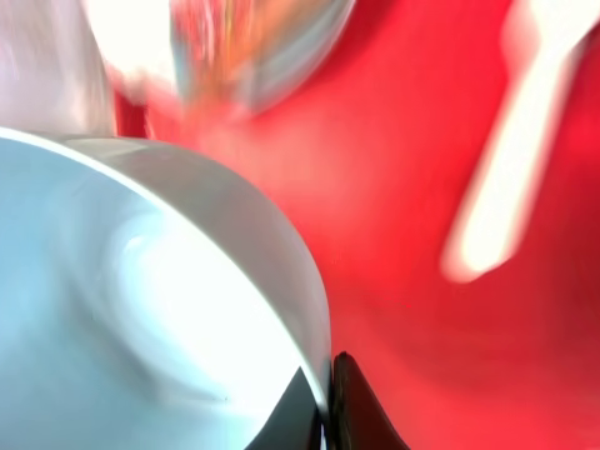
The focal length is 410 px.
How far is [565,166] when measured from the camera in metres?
0.178

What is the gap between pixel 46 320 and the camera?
0.135 meters

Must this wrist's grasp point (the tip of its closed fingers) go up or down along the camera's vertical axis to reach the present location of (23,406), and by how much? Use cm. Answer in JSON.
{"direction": "down", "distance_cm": 2.0}

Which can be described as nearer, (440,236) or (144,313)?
(144,313)

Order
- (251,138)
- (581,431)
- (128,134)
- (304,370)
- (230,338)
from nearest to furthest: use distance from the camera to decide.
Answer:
(304,370)
(230,338)
(581,431)
(251,138)
(128,134)

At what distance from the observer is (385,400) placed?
0.731 ft

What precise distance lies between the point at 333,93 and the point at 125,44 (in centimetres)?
13.1

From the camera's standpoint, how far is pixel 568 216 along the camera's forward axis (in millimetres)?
179

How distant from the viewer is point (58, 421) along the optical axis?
13.0 centimetres

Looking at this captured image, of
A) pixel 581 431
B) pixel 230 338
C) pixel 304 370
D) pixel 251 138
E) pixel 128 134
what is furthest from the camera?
pixel 128 134

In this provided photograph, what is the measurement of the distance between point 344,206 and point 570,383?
0.141 meters

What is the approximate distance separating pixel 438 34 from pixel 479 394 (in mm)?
185

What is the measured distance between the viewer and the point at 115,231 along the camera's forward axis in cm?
13.6

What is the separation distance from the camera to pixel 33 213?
12.3 cm

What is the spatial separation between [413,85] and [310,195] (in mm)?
82

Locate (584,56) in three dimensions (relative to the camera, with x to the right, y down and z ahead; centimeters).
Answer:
(12.8, -7.6, 17.2)

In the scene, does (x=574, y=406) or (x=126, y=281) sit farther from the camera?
(x=574, y=406)

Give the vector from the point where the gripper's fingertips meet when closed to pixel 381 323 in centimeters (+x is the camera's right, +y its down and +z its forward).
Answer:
(3.9, 2.0, 12.7)

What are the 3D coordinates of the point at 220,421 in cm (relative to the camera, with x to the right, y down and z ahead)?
(-2.7, 6.7, 13.9)

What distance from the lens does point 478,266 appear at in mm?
197

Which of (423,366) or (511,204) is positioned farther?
(423,366)

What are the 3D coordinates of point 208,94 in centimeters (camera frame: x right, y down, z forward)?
(-4.9, -7.0, 22.0)

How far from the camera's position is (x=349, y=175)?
0.740 ft

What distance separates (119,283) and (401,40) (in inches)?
6.96

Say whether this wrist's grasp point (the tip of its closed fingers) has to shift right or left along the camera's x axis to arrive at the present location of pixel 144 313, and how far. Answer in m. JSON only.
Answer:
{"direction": "left", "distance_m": 0.060}

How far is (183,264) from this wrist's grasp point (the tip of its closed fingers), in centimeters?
6.4

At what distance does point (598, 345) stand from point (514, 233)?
0.206ft
